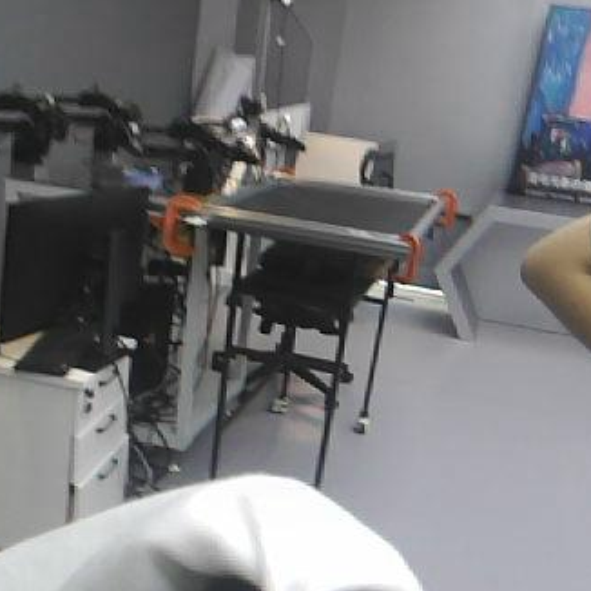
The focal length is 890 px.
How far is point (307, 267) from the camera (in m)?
2.94
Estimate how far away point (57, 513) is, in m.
2.43
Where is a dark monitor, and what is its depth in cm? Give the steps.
Pixel: (71, 274)
Opposite edges: (65, 341), (80, 194)
Apparent size = √((80 − 65)² + (341 − 194)²) = 148 px
Actual size ≈ 40.1 cm
Depth = focal length × actual size ÷ apparent size = 890 × 40.1 ÷ 148 = 241.1 cm
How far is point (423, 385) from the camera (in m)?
4.25
